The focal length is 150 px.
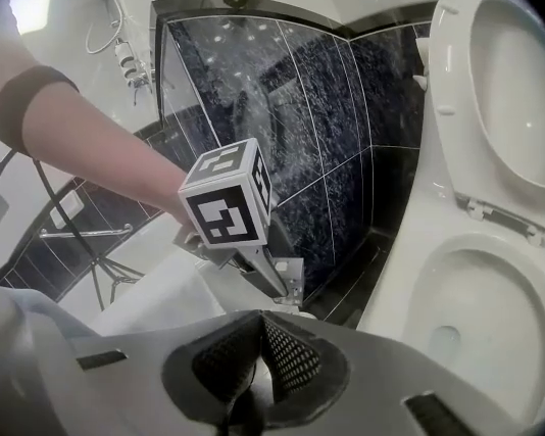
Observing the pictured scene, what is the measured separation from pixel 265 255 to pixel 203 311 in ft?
0.815

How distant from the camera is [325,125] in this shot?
355 millimetres

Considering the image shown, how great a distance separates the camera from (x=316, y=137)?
0.348m

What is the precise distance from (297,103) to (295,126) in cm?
5.1

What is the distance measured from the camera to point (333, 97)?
1.144ft

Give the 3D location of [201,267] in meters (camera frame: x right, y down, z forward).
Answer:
(-0.148, 0.102, 0.294)

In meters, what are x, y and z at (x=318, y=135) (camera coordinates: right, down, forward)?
(0.114, -0.202, 0.350)

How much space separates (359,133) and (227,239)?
0.562 metres

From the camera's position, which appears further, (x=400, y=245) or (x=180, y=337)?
(x=400, y=245)

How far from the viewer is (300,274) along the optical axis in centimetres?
21.3

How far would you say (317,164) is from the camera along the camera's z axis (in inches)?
14.73

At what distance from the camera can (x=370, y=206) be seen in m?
0.660

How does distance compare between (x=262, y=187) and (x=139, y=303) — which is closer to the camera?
(x=262, y=187)

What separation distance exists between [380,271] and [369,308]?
1.681 ft

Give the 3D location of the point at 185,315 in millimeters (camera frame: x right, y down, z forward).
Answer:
(-194, 215, 276)

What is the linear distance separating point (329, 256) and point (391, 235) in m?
0.393

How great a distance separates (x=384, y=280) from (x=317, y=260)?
13.12 inches

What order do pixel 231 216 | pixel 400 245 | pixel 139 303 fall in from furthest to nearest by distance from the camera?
pixel 139 303
pixel 400 245
pixel 231 216

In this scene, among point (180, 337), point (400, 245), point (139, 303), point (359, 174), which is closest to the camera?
point (180, 337)

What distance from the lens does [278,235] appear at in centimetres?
23.8

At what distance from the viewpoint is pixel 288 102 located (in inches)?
10.97

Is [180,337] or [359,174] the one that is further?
[359,174]

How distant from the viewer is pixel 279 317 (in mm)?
92
